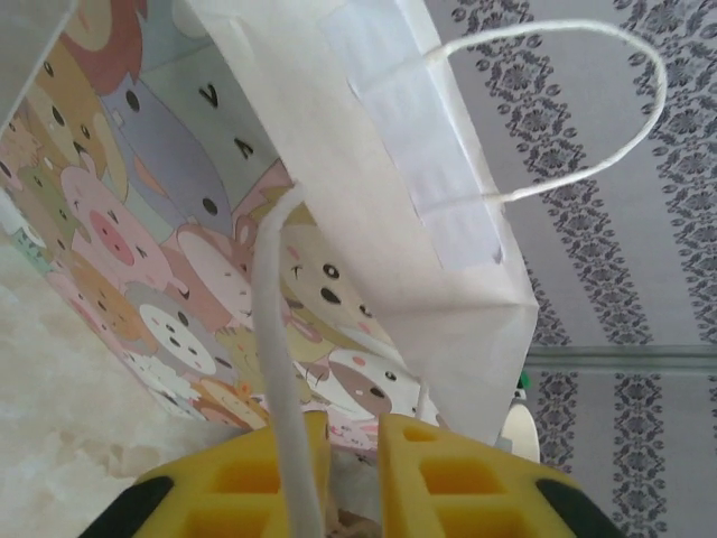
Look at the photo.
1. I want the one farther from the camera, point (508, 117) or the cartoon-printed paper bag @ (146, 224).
point (508, 117)
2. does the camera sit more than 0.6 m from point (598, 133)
nope
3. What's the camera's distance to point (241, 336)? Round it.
~0.19 m
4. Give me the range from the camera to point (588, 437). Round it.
~0.76 m
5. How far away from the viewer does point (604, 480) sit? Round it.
~0.71 m
